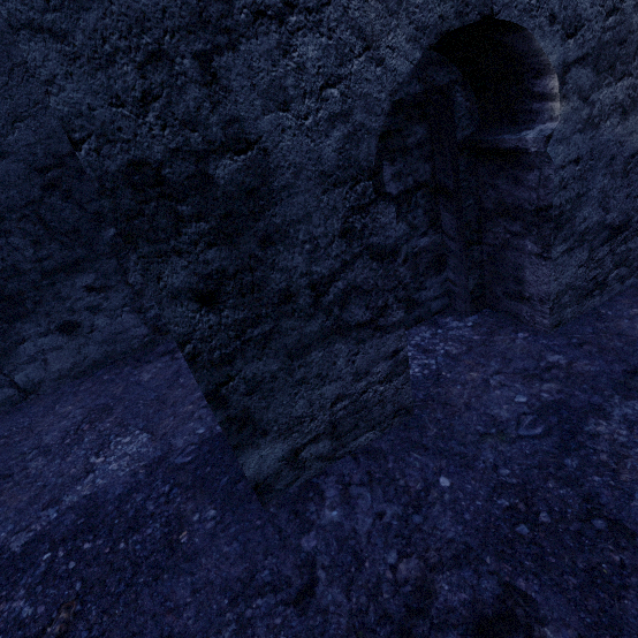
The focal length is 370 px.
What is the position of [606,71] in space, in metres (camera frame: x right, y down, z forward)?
(1.57, -1.36, 2.02)

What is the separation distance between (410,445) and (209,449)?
4.40 feet

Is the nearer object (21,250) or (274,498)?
(274,498)

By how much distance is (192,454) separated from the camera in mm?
2553

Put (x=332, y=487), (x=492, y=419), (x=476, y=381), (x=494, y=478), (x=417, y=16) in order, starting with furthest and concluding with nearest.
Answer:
(x=476, y=381) > (x=492, y=419) > (x=332, y=487) > (x=494, y=478) > (x=417, y=16)

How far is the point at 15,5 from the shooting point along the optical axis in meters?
0.94

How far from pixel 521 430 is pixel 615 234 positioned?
5.26 feet

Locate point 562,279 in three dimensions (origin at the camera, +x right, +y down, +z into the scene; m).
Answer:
(1.64, -0.28, 2.56)

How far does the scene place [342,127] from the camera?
4.87 ft

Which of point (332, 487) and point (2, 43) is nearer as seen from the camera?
point (332, 487)

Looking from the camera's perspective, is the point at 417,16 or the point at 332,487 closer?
the point at 417,16

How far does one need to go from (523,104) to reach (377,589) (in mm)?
2611

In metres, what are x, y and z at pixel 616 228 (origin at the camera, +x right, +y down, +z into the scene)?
(2.05, -0.63, 2.62)

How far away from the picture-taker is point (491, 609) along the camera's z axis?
5.03 feet

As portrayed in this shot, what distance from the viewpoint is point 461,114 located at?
7.68 ft

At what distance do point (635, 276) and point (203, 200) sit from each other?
131 inches

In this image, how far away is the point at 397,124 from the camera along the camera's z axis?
2.41 m

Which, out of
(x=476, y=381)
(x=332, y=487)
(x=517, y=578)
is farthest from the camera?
(x=476, y=381)

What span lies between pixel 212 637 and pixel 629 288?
3.54 metres

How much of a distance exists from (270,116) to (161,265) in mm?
698

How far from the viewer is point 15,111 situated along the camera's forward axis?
2763 millimetres

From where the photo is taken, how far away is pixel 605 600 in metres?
1.49

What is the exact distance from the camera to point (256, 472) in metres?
2.00
